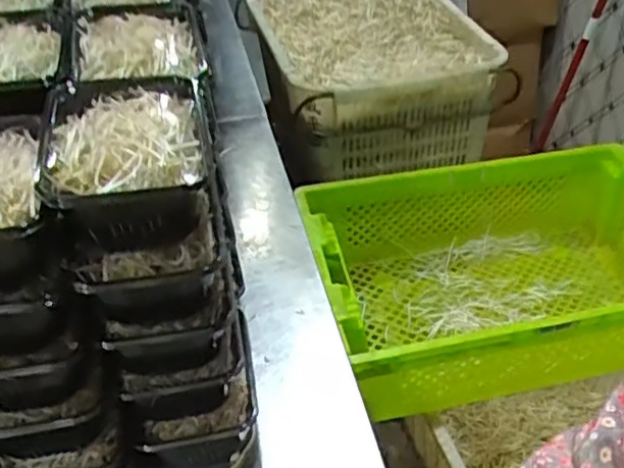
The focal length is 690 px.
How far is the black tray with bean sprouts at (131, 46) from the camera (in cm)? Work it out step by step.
Endpoints: (73, 51), (201, 49)
Real size ≈ 12.3 cm
Size in pixels = √((201 − 73)² + (51 − 49)²) = 128 px
Distance from the camera = focal length × real size ÷ size in pixels = 690 × 12.3 ÷ 128 = 66.3 cm
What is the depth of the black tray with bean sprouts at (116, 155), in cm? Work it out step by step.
Endpoints: (40, 165), (213, 165)
Real size ≈ 14.0 cm
Size in pixels = 213 − 40 = 173 px
Distance from the camera = focal length × real size ÷ size in pixels = 690 × 14.0 ÷ 173 = 55.8 cm
